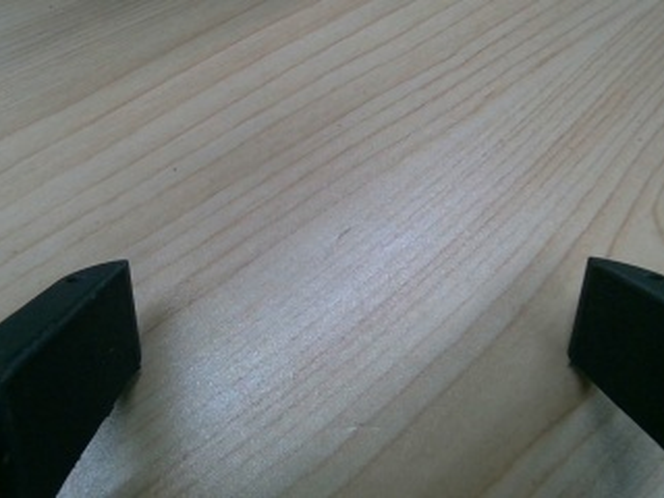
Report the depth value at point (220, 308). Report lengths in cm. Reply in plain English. From the viewpoint of this photo, point (220, 308) is 9.5 centimetres away.
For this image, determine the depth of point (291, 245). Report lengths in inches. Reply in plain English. In this image, the depth of point (291, 245) is roughly 4.0 inches.
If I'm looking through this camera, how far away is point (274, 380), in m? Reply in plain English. In this image, the depth of point (274, 380) is roughly 0.089 metres.
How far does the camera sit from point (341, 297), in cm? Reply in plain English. The z-distance from the camera to point (341, 297) is 9.7 centimetres.
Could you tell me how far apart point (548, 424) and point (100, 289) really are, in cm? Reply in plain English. Measured point to point, point (548, 424) and point (100, 289) are 8.4 centimetres apart.
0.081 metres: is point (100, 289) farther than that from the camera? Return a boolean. false
